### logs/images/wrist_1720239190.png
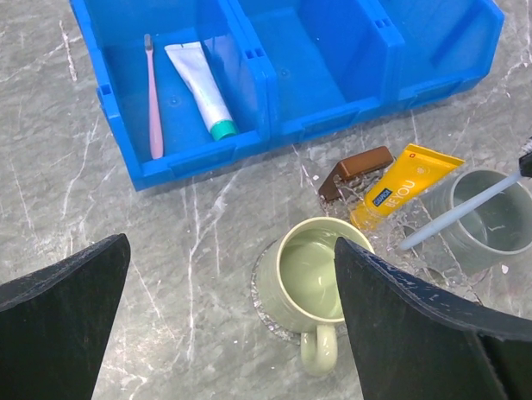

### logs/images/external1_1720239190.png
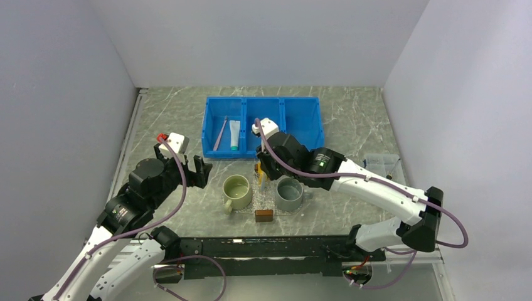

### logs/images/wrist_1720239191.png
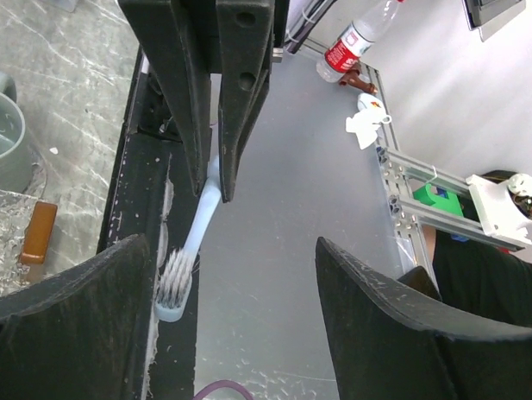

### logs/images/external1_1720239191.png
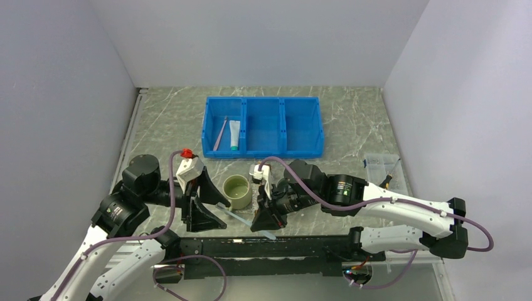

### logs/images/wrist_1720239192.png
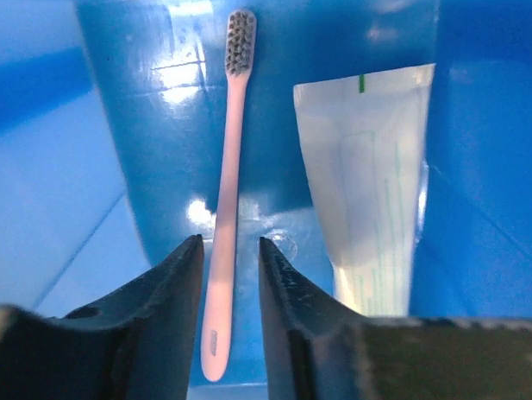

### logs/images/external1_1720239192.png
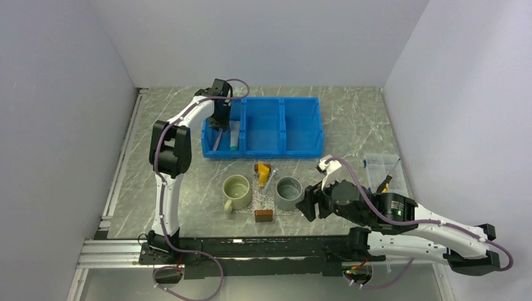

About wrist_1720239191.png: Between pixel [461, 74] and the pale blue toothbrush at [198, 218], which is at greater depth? Pixel [461, 74]
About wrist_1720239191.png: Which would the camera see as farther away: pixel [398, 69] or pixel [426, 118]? Pixel [426, 118]
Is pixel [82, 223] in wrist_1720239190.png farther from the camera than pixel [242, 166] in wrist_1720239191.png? Nope
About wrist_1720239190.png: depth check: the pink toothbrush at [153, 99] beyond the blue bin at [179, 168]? Yep
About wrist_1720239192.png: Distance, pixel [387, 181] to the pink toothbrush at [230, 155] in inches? 2.4 inches
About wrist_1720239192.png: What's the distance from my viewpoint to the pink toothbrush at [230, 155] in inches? 5.8 inches
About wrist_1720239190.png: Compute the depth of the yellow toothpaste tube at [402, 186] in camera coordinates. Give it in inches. 13.1 inches
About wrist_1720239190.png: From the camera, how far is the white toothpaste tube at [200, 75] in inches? 17.8 inches
